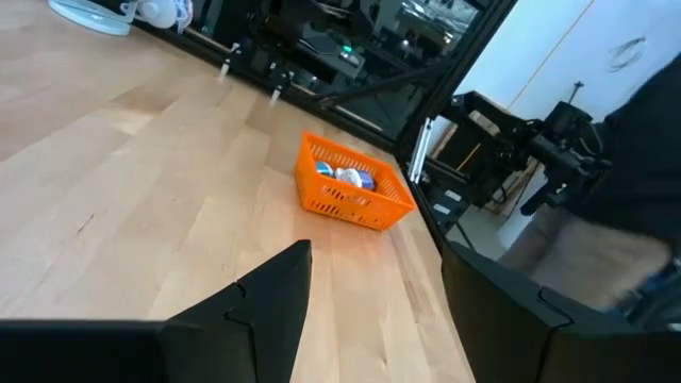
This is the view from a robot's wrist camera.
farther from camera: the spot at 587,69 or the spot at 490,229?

spot at 490,229

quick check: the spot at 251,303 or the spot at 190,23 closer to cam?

spot at 251,303

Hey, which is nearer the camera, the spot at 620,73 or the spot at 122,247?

spot at 122,247

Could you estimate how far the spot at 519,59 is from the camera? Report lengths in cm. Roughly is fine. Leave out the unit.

248

